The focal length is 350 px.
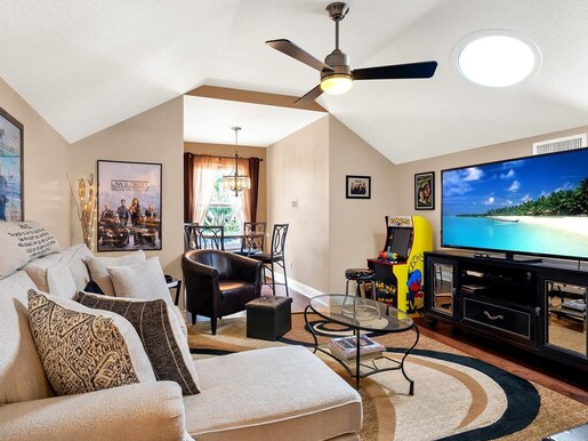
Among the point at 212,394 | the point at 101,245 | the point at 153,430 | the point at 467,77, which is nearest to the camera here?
the point at 153,430

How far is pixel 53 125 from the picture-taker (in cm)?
277

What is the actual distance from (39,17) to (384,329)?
245 centimetres

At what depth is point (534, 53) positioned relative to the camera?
265 centimetres

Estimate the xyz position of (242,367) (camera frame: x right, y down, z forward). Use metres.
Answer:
(-0.24, 0.67, 1.61)

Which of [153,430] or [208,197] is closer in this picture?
[153,430]

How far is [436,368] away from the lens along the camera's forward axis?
276 centimetres

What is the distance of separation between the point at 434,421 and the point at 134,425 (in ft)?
5.87

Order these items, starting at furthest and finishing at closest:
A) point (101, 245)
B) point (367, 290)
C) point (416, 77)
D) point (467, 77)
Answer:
1. point (367, 290)
2. point (101, 245)
3. point (467, 77)
4. point (416, 77)

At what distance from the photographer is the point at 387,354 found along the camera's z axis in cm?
300

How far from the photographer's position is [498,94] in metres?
3.09

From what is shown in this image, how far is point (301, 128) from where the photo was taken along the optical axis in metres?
5.40

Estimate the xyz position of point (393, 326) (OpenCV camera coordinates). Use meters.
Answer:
(0.66, 0.70, 2.39)

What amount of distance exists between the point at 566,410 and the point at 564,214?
149 cm

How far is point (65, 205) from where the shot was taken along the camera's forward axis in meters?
3.30

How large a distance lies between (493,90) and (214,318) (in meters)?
3.22

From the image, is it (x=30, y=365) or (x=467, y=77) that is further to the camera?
(x=467, y=77)

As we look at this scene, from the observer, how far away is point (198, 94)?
3.94 m

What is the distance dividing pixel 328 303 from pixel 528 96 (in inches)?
93.6

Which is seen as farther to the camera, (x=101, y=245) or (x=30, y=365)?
(x=101, y=245)

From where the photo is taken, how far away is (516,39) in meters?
2.62

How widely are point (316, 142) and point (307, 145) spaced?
293mm

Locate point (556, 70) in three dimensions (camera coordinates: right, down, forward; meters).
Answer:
(1.92, -1.10, 2.67)
